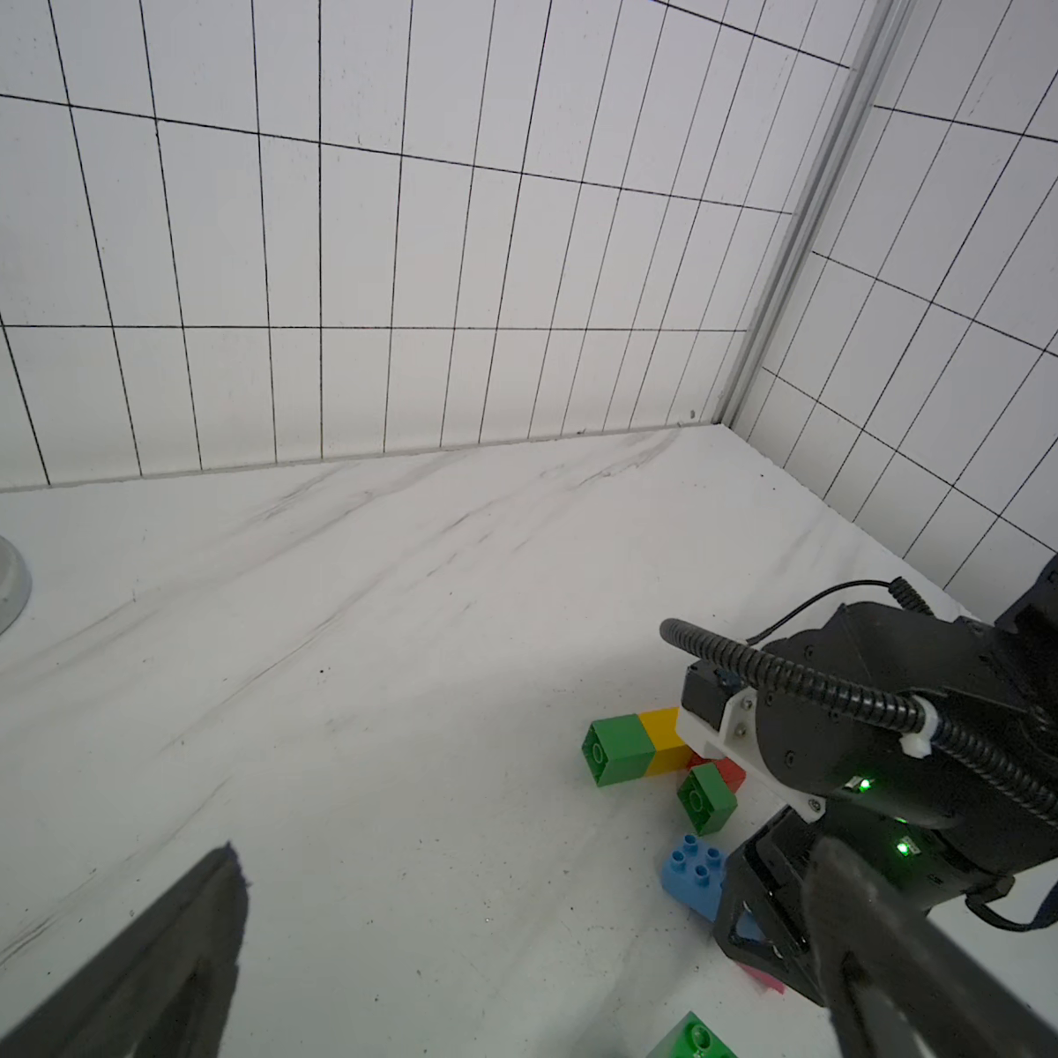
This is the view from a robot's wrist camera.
Query: A hand reaching in from which edge of the photo is less likely to knock the green cube located at [710, 799], right or left?
Result: left
Query: Which way should the wrist camera pan, left or right, to bring the green cube located at [710, 799] to the middle of the image?
Result: right
